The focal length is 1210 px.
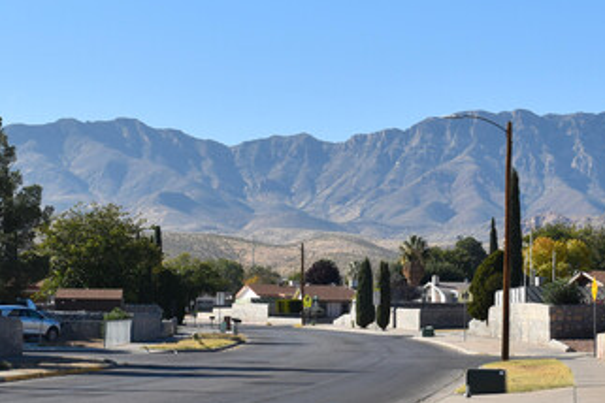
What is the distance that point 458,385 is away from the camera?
33.4m

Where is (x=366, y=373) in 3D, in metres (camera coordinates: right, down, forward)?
(2.08, 5.60, 39.29)

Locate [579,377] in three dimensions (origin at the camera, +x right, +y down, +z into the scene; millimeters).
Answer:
(7029, 4475, 30816)

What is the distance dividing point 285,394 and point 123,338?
103ft

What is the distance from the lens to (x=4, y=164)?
64527mm

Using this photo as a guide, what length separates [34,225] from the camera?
65.3 m

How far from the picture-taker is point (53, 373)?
36.0m

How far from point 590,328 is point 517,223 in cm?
1506

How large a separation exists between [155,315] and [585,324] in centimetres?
2516

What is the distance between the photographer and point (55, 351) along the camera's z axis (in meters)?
50.0

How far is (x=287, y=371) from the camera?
3943 centimetres

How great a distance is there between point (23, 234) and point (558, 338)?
2840 centimetres

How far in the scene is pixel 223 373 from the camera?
37.4 m

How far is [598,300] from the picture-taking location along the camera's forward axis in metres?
67.1

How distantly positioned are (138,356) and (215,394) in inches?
841

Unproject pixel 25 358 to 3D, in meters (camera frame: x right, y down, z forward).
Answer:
(-9.99, 5.68, 43.43)

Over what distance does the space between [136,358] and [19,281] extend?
58.9ft

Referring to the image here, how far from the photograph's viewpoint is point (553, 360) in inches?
1584
